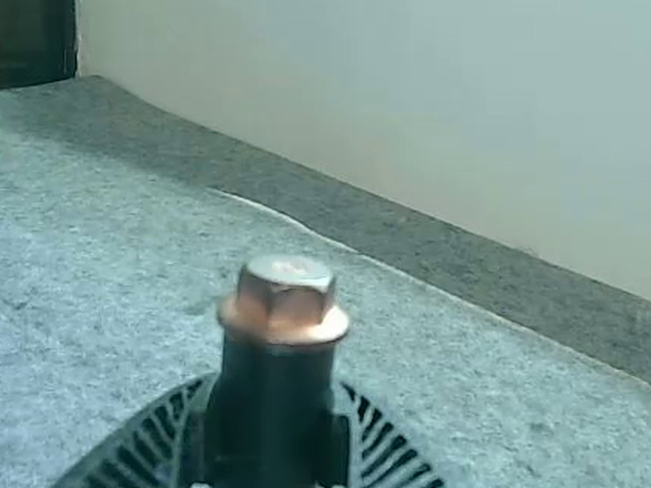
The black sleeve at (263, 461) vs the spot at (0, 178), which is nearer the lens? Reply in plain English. Of the spot at (0, 178) and the black sleeve at (263, 461), the one nearer the lens is the black sleeve at (263, 461).
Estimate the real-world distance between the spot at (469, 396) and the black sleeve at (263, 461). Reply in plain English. Taking depth into account, the spot at (469, 396) and the black sleeve at (263, 461) are 25.0 centimeters apart.
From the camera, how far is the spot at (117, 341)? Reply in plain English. By my estimate, the spot at (117, 341) is 35.2 centimeters from the camera.
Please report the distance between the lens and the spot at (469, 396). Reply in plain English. The spot at (469, 396) appears at a camera distance of 34.7 centimeters.
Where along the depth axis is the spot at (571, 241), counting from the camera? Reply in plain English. The depth of the spot at (571, 241) is 48.2 centimeters.
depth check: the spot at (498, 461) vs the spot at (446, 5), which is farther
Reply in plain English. Of the spot at (498, 461) and the spot at (446, 5), the one farther from the camera is the spot at (446, 5).
